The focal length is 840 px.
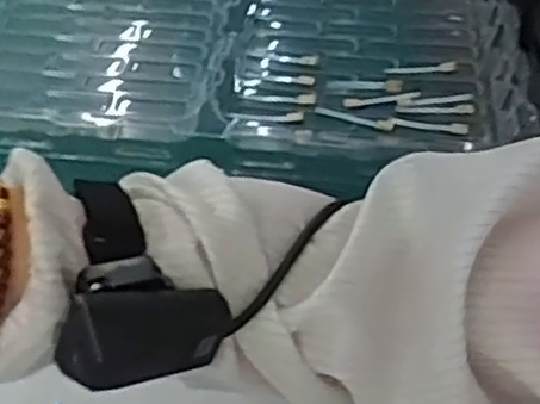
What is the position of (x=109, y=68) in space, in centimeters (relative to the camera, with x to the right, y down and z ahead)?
(-13.4, -11.1, 69.4)

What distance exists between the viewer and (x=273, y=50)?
70.8 centimetres

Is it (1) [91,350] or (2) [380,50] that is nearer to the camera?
(1) [91,350]

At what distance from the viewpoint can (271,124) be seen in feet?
2.113

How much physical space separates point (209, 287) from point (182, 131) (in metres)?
0.273

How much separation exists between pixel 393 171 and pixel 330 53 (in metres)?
0.325

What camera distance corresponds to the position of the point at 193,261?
353 millimetres

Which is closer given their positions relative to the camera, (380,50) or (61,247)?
(61,247)

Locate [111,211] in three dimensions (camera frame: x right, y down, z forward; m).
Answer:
(-0.069, 0.004, 0.361)

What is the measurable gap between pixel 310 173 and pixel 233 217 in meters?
0.240

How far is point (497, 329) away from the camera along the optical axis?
1.139ft

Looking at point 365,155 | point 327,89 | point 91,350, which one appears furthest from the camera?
point 327,89

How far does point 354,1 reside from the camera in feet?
2.463

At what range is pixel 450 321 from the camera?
0.347 m

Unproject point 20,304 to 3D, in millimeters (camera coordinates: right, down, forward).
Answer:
(-102, 42, 334)

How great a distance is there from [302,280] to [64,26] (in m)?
0.452

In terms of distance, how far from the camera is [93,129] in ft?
2.019

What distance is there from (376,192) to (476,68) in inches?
13.00

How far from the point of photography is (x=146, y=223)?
0.366 metres

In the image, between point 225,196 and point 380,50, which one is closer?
point 225,196

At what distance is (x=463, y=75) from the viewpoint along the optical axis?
0.685 m

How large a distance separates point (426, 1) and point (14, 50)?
1.194ft

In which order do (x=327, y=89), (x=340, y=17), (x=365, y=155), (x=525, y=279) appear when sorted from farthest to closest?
(x=340, y=17), (x=327, y=89), (x=365, y=155), (x=525, y=279)
